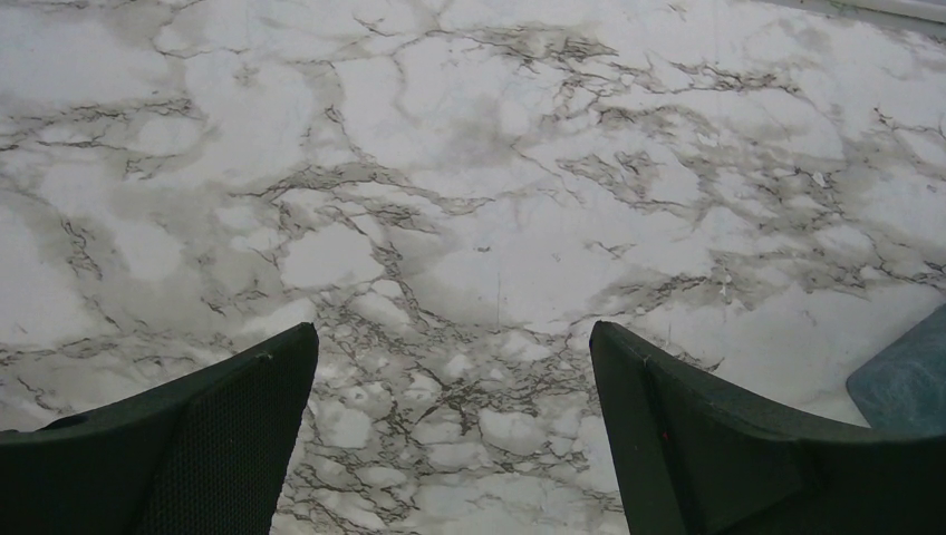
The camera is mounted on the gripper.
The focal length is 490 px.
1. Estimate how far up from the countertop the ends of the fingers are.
137 millimeters
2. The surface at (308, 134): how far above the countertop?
0 millimeters
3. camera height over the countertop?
286 millimeters
